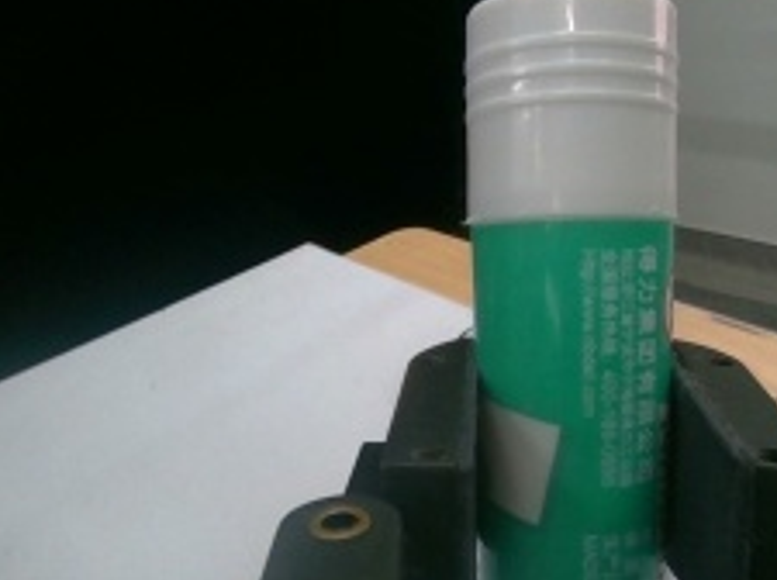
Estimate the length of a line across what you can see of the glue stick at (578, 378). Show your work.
Physical span ≈ 2.3 cm
Endpoints: (481, 378), (668, 378)
Span in pixels = 668 - 481 = 187 px
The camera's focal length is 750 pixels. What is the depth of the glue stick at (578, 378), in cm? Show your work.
Depth = focal length * physical span / span in pixels = 750 * 2.3 / 187 = 9.2 cm
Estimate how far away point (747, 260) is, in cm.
181.1
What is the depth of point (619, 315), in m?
0.088
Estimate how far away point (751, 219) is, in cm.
179.2
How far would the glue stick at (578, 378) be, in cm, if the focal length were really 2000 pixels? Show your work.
Depth = focal length * physical span / span in pixels = 2000 * 2.3 / 187 = 24.6 cm
